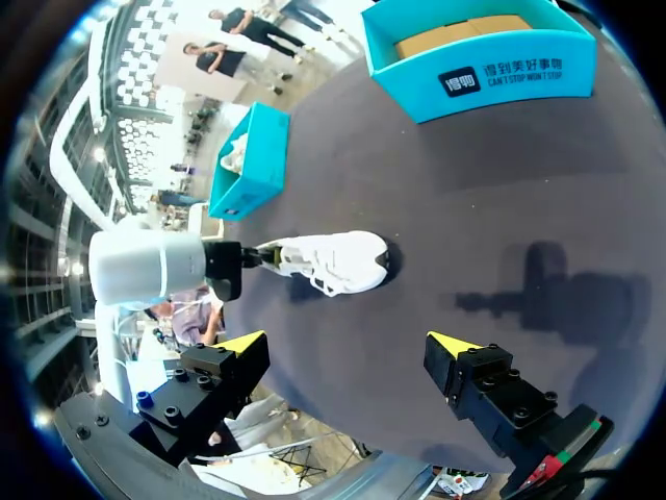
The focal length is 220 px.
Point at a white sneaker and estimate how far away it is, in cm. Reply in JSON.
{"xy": [343, 263], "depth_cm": 34.1}
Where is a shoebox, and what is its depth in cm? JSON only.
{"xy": [236, 195], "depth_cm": 58.8}
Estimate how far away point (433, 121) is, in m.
0.308
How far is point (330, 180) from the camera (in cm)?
46.9
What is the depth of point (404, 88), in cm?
24.1
